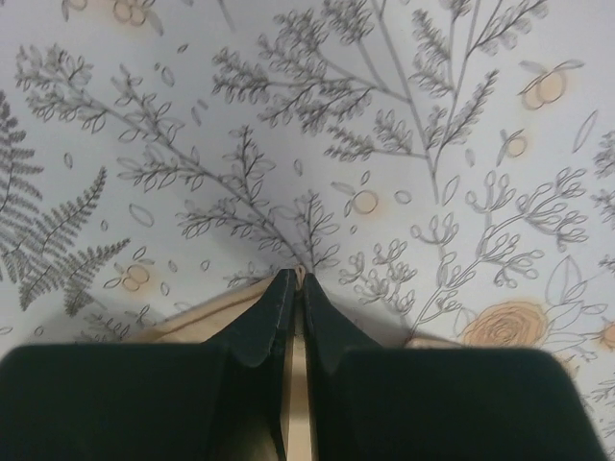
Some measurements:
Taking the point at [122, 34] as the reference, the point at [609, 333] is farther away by 2.5 in.
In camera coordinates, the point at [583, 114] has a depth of 4.9 in.
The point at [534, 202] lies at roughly 5.5 in from the camera.
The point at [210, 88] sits 4.6 in from the camera.
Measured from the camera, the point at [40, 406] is 1.2 in away.
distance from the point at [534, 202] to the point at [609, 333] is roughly 3.5 in
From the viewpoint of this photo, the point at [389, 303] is 6.3 in away.
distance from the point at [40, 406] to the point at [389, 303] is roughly 5.7 in
